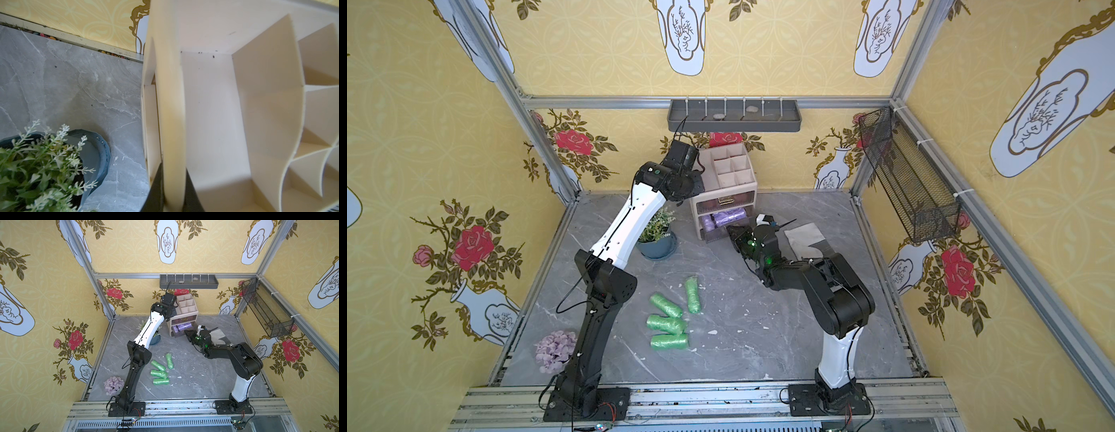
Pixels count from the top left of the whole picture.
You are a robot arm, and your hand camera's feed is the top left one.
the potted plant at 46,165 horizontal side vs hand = Left
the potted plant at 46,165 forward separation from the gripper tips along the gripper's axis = 3.0 centimeters
